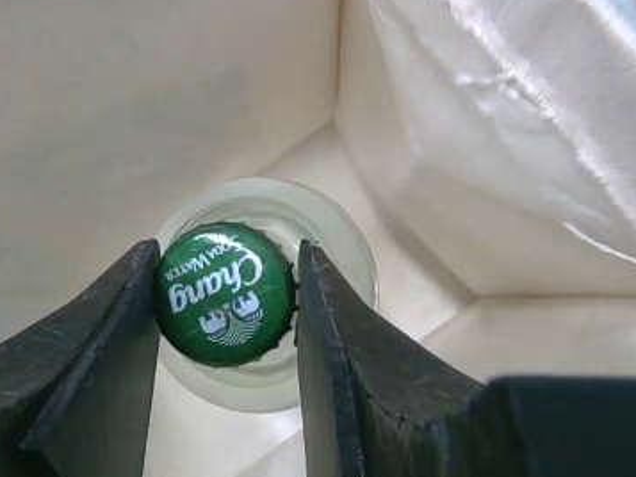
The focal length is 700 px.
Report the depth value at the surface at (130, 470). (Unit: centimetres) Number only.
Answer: 9.0
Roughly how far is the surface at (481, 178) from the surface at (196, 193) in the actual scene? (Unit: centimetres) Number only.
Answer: 17.8
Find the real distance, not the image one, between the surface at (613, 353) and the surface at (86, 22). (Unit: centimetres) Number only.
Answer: 15.2
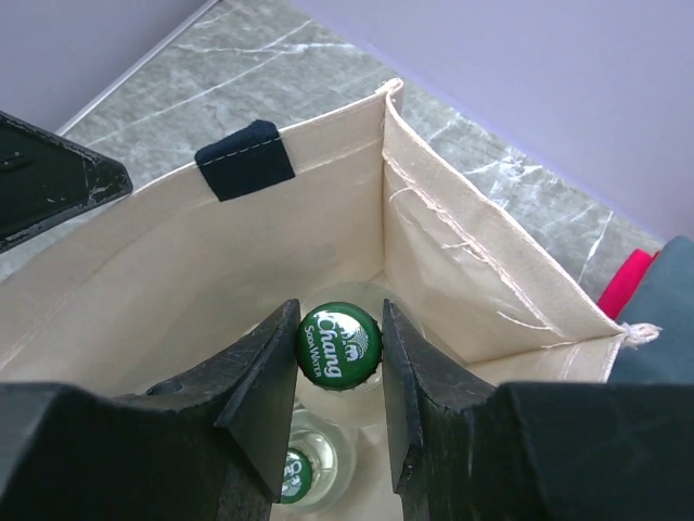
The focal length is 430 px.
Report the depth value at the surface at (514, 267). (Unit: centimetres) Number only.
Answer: 17.3
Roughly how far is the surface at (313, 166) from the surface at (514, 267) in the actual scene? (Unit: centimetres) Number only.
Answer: 10.0
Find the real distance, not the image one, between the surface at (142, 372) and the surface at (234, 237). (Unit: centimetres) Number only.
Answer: 10.4
